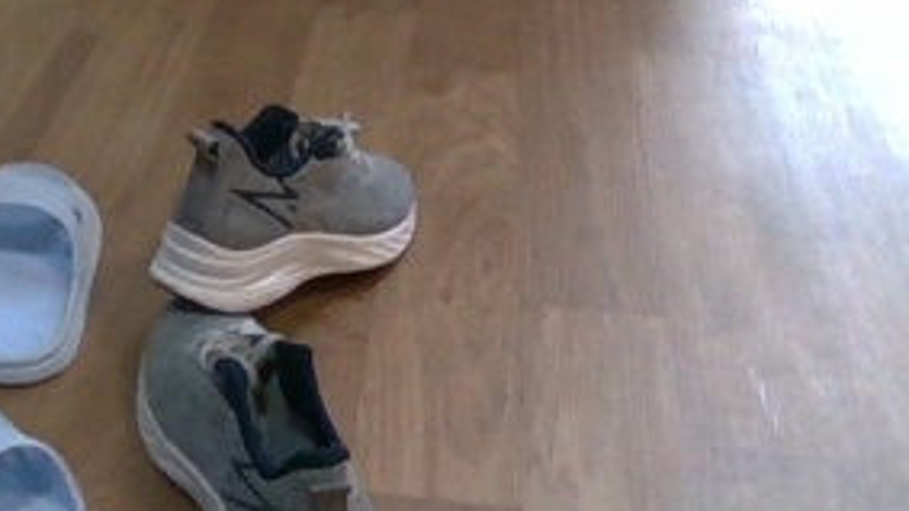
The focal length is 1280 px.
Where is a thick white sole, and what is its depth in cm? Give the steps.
Position in the image: (220, 277)
Opposite edges: (152, 272), (399, 256)
Span in the image = sqrt((399 - 152)^2 + (272 - 256)^2) = 248 px
Physical span ≈ 18.1 cm
Depth = focal length * physical span / span in the image = 1280 * 18.1 / 248 = 93.4 cm
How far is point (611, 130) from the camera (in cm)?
113.1
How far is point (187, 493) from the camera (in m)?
0.76
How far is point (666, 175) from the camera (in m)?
1.07
